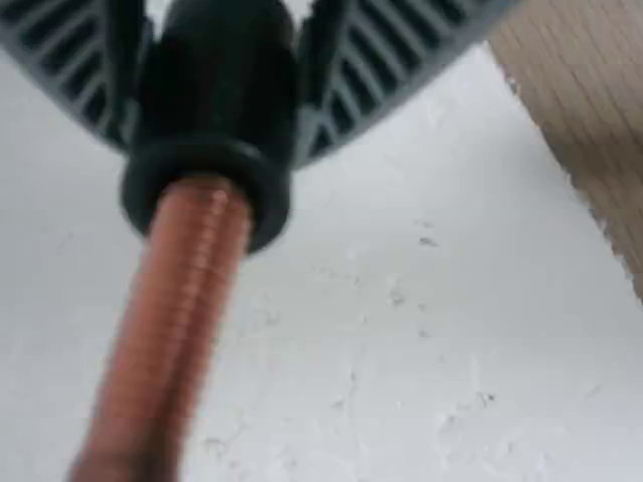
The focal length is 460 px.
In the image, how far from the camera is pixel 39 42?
0.054 meters

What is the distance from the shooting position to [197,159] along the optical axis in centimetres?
5.7

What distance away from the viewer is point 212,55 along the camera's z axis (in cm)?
6.3

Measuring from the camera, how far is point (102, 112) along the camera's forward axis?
0.065m

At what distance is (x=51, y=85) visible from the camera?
59 mm

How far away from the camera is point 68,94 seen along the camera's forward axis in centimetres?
6.0

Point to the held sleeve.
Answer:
[207, 151]
